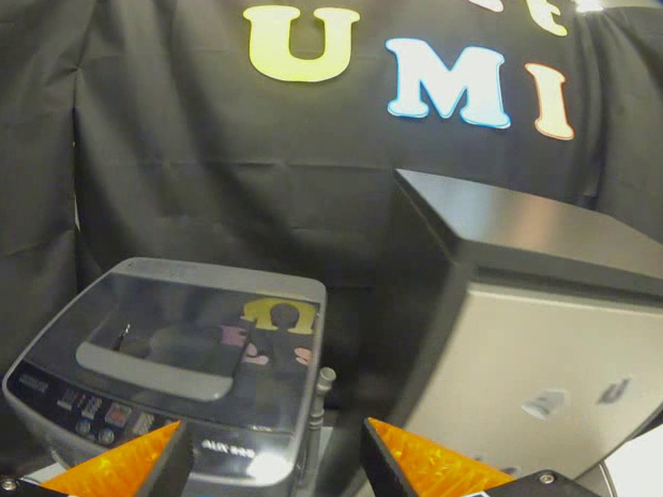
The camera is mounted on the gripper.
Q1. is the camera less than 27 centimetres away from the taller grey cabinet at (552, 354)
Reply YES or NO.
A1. YES.

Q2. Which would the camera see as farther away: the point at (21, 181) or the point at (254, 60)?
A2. The point at (254, 60).

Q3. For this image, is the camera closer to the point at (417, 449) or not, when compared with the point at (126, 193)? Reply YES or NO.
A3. YES.

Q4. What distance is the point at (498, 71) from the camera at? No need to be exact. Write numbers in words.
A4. Seventy-seven centimetres.

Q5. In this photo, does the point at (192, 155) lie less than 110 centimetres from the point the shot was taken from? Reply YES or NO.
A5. YES.

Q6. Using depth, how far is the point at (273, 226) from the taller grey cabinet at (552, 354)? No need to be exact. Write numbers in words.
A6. Seventy-one centimetres.

